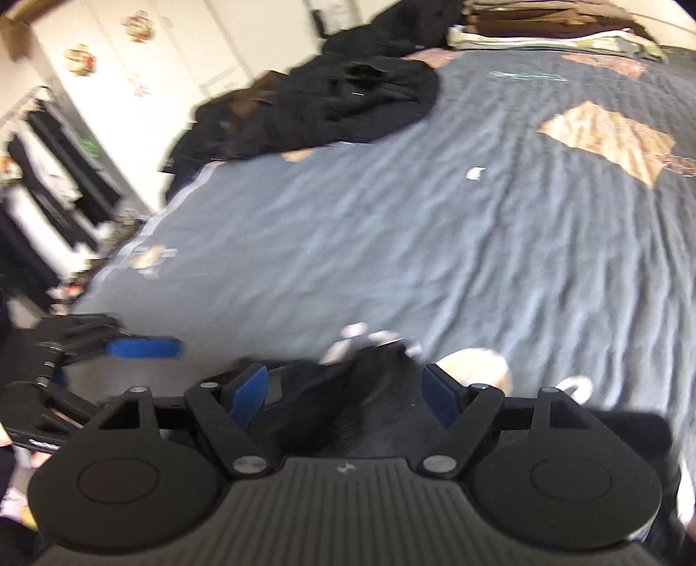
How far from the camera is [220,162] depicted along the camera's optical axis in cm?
75.3

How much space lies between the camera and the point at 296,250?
0.36 m

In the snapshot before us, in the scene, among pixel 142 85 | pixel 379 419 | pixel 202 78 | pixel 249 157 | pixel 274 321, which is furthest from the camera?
pixel 202 78

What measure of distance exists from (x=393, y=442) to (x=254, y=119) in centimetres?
62.3

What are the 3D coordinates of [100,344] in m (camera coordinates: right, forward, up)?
(-0.188, 0.196, -0.039)

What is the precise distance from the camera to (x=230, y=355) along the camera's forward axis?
299 millimetres

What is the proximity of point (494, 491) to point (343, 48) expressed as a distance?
4.333 ft

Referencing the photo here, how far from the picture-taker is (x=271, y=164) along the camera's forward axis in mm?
581

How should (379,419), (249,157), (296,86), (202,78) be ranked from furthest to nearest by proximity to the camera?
(202,78) → (249,157) → (296,86) → (379,419)

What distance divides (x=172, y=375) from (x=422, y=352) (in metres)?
0.26

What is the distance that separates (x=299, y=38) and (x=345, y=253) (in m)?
1.97

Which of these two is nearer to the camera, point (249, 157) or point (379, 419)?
point (379, 419)

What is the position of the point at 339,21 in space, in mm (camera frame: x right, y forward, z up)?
(-28, 1327, 1495)

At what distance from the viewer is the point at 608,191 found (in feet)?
0.80

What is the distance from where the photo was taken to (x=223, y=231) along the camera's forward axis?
1.526ft

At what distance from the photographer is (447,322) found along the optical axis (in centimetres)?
23.6

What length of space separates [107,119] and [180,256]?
5.686 ft

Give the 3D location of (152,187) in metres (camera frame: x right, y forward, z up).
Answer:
(-1.214, 1.713, 0.663)

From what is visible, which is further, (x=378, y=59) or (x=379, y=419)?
(x=378, y=59)

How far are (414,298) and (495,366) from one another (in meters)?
0.09

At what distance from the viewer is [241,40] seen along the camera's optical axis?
1.72 meters

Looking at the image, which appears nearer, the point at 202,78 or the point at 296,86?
the point at 296,86

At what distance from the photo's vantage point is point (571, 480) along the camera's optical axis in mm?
45
